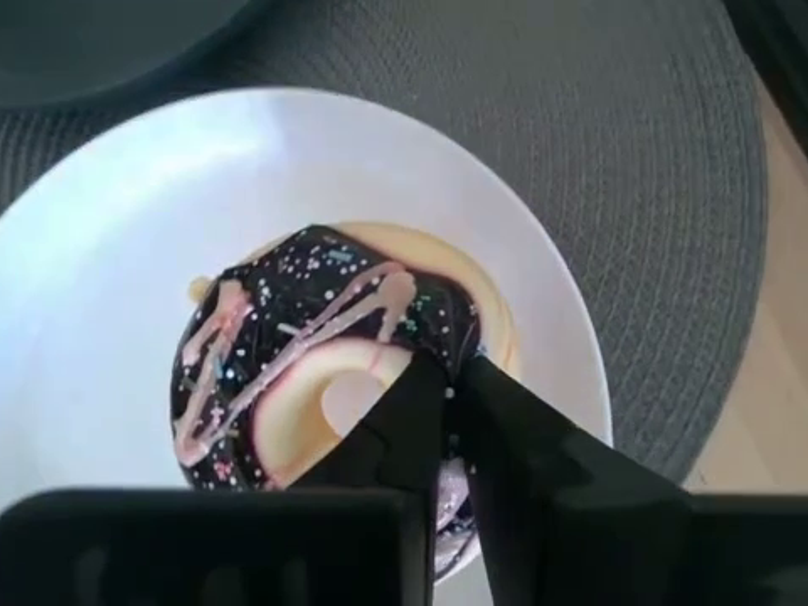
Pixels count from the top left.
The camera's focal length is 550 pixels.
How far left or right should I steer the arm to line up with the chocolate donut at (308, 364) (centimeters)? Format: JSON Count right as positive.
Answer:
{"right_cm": -2.8}
